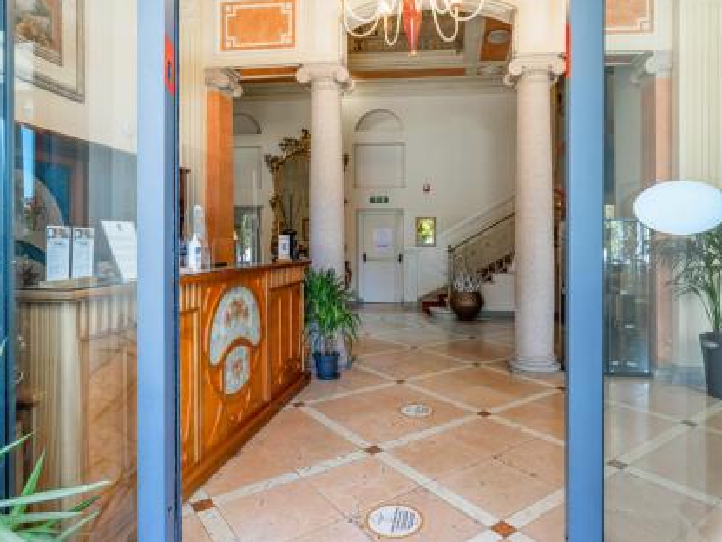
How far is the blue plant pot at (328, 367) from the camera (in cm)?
424.2
